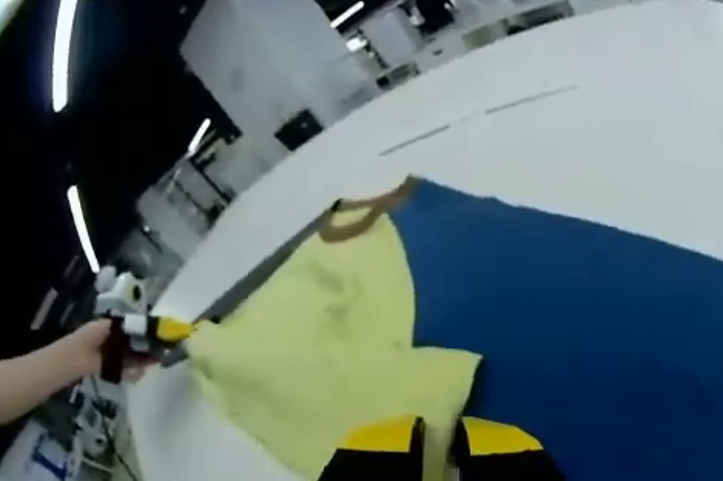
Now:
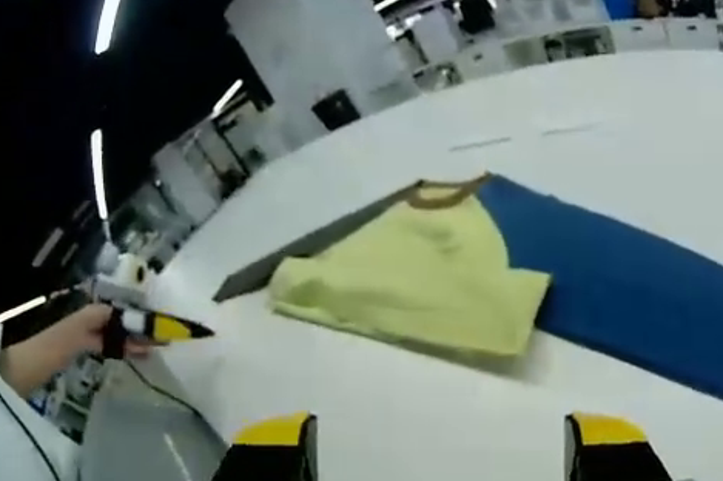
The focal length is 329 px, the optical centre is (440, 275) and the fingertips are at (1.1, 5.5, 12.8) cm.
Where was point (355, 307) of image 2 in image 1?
[240, 397]
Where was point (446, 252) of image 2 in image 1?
[336, 311]
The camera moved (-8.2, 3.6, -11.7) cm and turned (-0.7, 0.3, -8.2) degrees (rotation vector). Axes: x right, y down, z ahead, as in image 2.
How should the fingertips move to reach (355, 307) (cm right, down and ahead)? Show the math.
In image 1: (240, 397)
Lens distortion: too large to triangulate
Depth: about 32.0 cm
Right of the camera: about -8.5 cm
Down from the camera: about 3.2 cm
From the fingertips = (right, down, depth) - fingertips = (-8.5, 3.2, 32.0) - (1.1, 5.5, 12.8) = (-9.6, -2.3, 19.2) cm
Would the fingertips close on that exact spot? no
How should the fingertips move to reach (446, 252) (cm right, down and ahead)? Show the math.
In image 1: (336, 311)
Lens distortion: small
With the camera's turn undone = (336, 311) rotated by (0.7, -0.3, 8.2) degrees = (330, 292)
Disparity in x = 330 - 446 = -116 px
Pixels from centre = 330 - 440 = -110 px
Depth = (focal length * move right - pixels from centre * move ahead) / disparity = (329 * (-8.2) - (-110) * (-11.7)) / (-116) = (-2697.8 - 1287) / (-116) = -3984.8 / (-116) = 34.4 cm
Right of the camera = (x - centre x) * depth / focal length = (446 - 440) * 34.4 / 329 = 0.6 cm
Down from the camera = (y - centre y) * depth / focal length = (252 - 275) * 34.4 / 329 = -2.4 cm
From the fingertips = (right, down, depth) - fingertips = (0.6, -2.4, 34.4) - (1.1, 5.5, 12.8) = (-0.5, -7.9, 21.6) cm
Would the fingertips close on that exact spot? no
